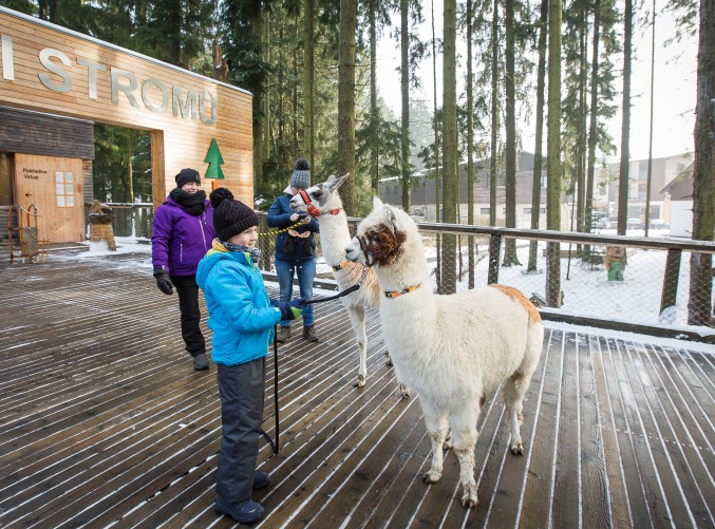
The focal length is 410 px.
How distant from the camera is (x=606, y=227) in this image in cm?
2624

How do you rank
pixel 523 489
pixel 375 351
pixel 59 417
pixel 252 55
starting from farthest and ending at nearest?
1. pixel 252 55
2. pixel 375 351
3. pixel 59 417
4. pixel 523 489

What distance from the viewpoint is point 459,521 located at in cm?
208

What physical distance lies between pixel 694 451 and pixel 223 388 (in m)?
3.02

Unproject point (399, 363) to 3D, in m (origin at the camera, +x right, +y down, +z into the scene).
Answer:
(0.23, 0.54, 2.26)

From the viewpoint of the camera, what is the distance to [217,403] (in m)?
3.27

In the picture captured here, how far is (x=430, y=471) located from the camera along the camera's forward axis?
94.4 inches

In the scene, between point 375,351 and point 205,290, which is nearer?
point 205,290

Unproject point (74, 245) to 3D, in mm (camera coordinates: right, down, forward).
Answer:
(-9367, -628, 13395)

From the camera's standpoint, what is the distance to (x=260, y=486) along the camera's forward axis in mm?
2285

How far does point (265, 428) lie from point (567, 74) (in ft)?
64.7

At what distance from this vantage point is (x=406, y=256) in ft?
7.11

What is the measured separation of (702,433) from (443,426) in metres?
2.07

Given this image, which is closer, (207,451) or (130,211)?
(207,451)

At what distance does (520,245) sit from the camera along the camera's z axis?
2026 centimetres

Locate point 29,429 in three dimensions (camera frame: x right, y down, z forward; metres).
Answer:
(-2.30, 1.15, 2.82)

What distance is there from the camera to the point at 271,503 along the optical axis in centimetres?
218

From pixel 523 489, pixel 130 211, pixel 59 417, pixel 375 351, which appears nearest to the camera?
pixel 523 489

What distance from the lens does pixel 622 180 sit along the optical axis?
16.1m

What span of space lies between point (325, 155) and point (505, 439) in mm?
20774

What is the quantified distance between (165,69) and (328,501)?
8.59 meters

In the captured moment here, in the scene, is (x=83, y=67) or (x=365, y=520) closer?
(x=365, y=520)

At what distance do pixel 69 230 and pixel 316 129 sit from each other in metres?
12.2
